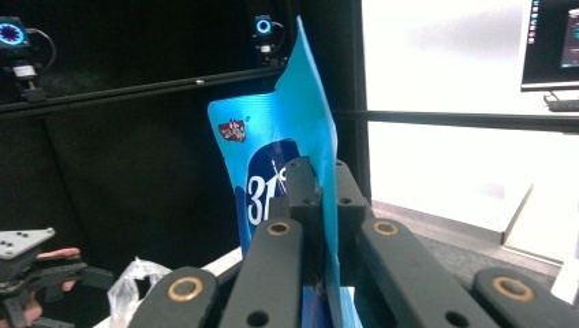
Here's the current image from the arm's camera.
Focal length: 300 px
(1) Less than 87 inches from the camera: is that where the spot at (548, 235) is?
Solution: yep
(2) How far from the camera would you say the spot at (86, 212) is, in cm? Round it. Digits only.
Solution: 110
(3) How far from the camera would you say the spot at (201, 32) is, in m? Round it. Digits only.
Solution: 1.37
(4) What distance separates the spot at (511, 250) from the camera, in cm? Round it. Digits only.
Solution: 151
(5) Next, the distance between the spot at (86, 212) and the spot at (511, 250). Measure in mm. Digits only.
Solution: 1955
